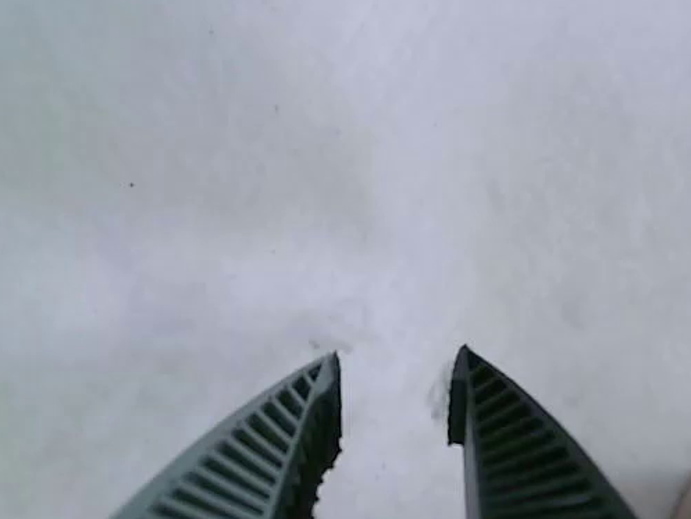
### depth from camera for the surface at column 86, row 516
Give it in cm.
17.7 centimeters

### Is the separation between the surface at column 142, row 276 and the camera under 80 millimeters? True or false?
False

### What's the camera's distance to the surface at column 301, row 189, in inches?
6.5 inches

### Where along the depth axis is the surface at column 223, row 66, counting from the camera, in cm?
15.9 centimeters

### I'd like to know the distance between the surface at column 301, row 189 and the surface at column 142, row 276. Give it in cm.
4.7 centimeters

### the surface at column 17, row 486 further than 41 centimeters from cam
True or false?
False

